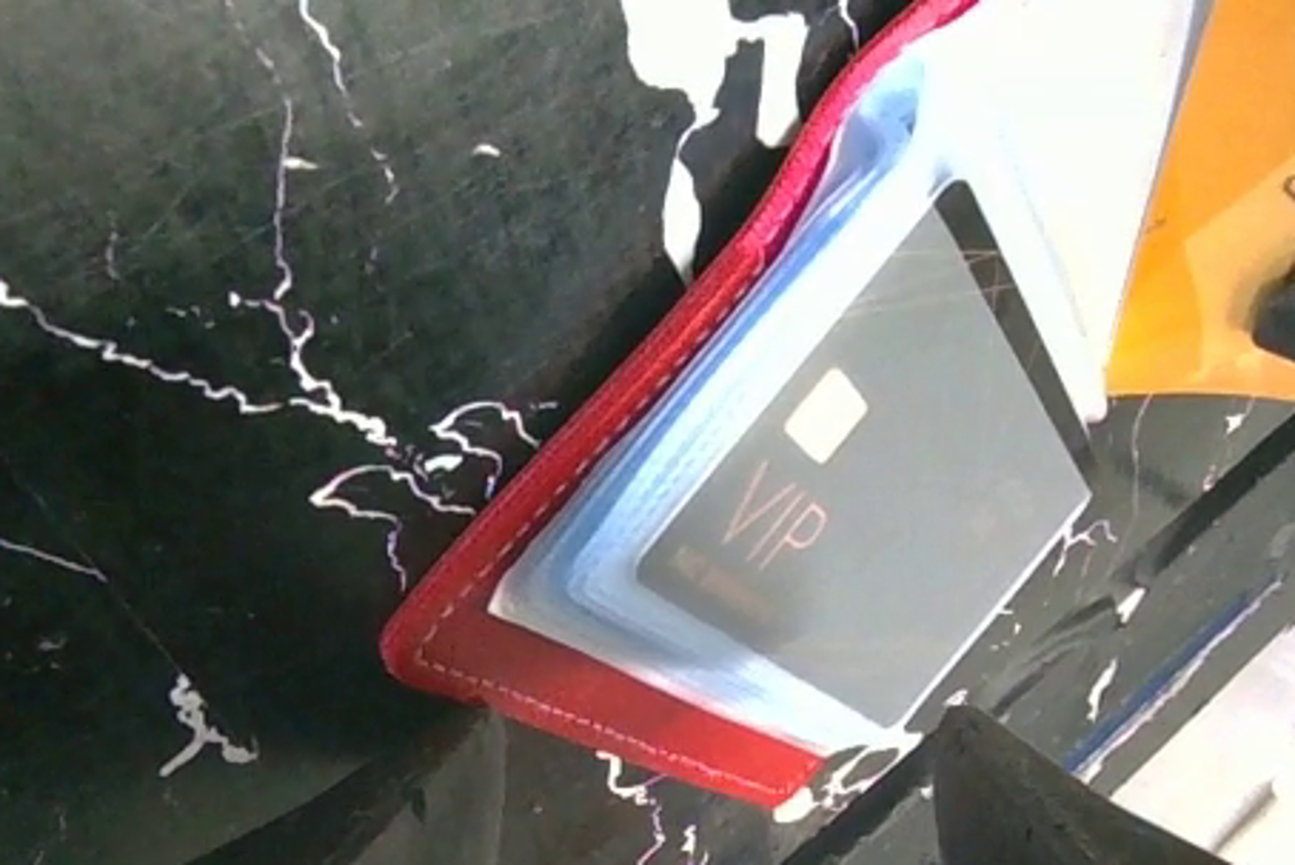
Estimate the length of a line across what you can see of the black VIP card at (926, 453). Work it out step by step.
Real size ≈ 5.4 cm
Edge pixels: (761, 653), (1033, 325)
Size in the image = √((1033 - 761)² + (653 - 325)²) = 426 px
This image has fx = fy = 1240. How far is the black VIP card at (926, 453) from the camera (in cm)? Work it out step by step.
Depth = focal length · real size / size in the image = 1240 · 5.4 / 426 = 15.7 cm
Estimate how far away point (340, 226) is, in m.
0.099
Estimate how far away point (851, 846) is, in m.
0.283
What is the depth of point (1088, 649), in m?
0.310
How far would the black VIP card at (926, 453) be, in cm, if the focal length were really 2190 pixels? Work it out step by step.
Depth = focal length · real size / size in the image = 2190 · 5.4 / 426 = 27.8 cm
